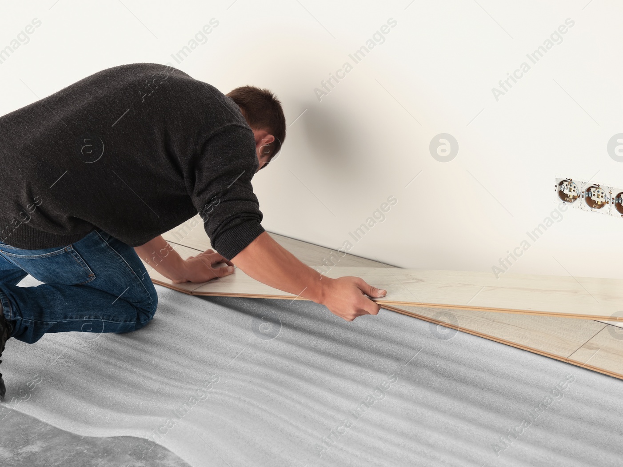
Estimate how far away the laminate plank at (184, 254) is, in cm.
227.0
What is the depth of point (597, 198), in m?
1.71
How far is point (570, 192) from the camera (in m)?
1.75
